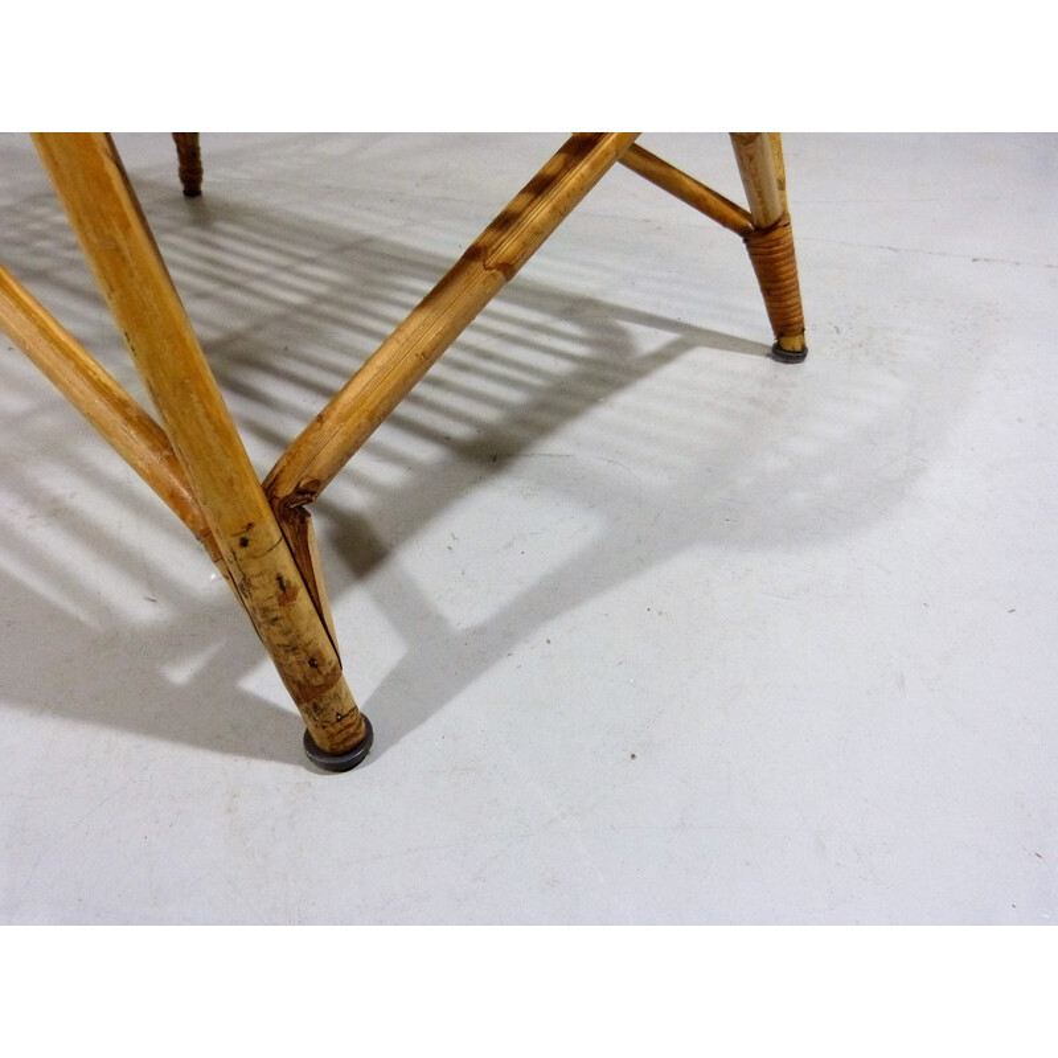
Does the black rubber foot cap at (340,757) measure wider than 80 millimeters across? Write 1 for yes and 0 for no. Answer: 0
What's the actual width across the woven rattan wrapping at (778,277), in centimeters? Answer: 2.9 centimeters.
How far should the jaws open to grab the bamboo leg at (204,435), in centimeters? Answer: 2.6 centimeters.
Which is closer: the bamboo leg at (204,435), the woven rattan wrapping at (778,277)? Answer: The bamboo leg.
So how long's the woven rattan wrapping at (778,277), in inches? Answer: 3.1 inches.
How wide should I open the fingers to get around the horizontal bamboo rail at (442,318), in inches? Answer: 1.0 inches.
